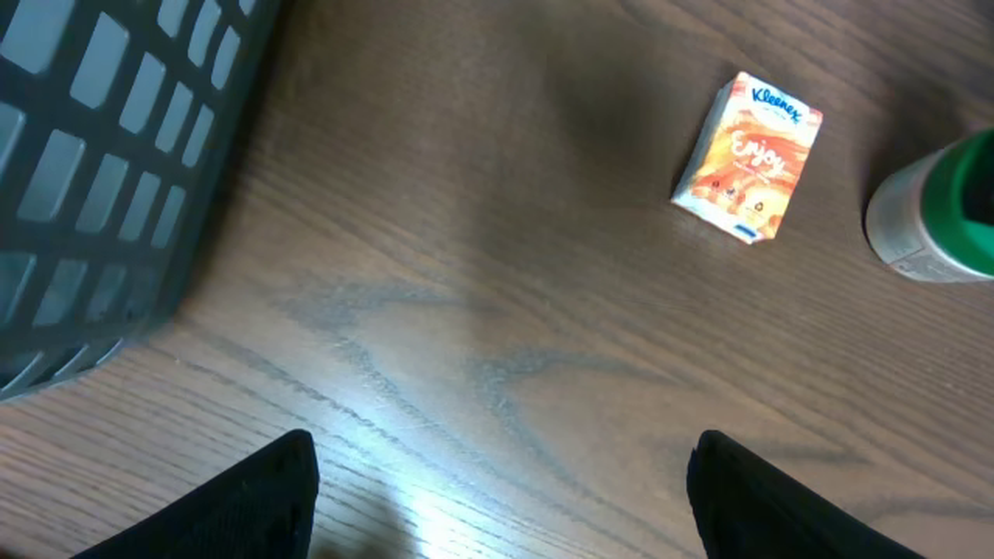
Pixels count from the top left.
Input: In a selfie-style mirrored version of this photo, is the orange Kleenex tissue pack at (736, 185) on the right side?
Output: no
Input: If the image is rotated 180 degrees, which side of the green-lidded jar at (929, 215) does the orange Kleenex tissue pack at (736, 185) end up on: right or left?
Output: right
Input: If this image were split down the middle into two tiles, which tile would hold the green-lidded jar at (929, 215), left or right?
Output: right
